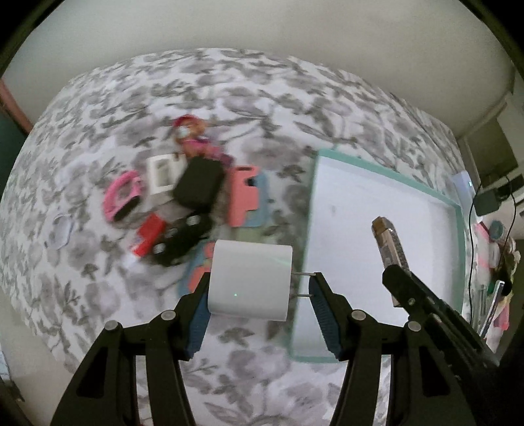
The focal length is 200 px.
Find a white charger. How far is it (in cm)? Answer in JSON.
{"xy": [251, 279], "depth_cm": 9.5}
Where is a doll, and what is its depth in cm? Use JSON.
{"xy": [190, 133], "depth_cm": 21.6}
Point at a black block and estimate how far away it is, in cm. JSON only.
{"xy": [198, 183], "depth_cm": 18.7}
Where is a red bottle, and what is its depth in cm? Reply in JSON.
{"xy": [149, 234], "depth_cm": 19.0}
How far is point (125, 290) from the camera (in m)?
0.188
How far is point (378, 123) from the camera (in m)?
0.280
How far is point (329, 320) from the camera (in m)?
0.078
